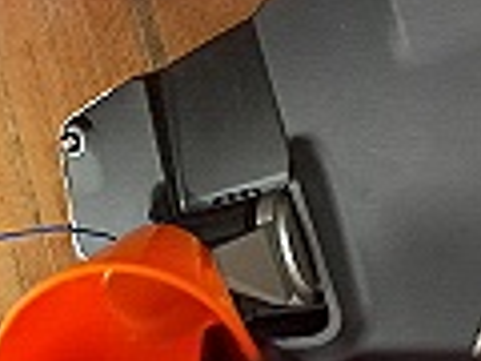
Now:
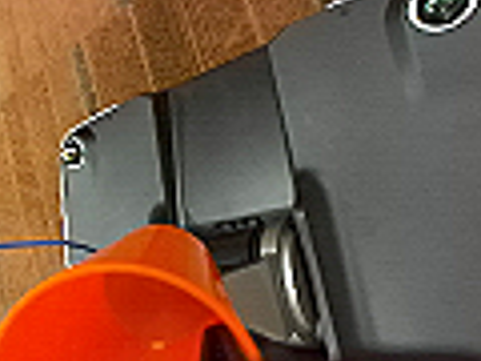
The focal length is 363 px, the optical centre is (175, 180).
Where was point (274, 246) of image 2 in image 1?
[270, 214]
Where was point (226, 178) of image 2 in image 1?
[225, 150]
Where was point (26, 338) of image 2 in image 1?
on the gripper
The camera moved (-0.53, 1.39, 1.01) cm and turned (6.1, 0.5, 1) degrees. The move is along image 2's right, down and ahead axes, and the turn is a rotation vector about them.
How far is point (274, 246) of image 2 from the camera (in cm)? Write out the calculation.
Same point in image 1: (270, 214)
Lens distortion: small
Without the rotation = (270, 214) rotated by (-6.1, -0.5, -1) degrees = (269, 252)
Disparity in y = 252 - 246 = 6 px, too small to triangulate
Depth by eye: about 41.9 cm
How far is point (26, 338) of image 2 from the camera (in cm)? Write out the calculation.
Same point in image 1: it moves with the camera, so can't triangulate
Depth by eye: about 11.4 cm
